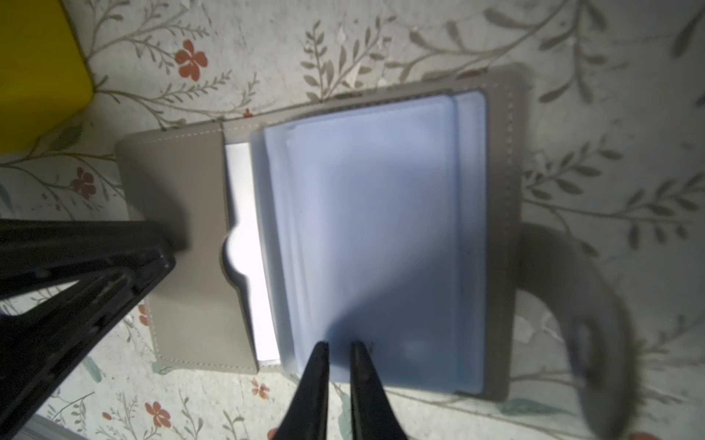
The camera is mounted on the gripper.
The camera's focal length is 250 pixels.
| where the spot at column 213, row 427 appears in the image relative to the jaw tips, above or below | Below. |
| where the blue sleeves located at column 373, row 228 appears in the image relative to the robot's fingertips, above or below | Above. |
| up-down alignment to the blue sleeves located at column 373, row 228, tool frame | Up 4.5 centimeters. |
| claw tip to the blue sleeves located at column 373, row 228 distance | 4.8 centimeters. |
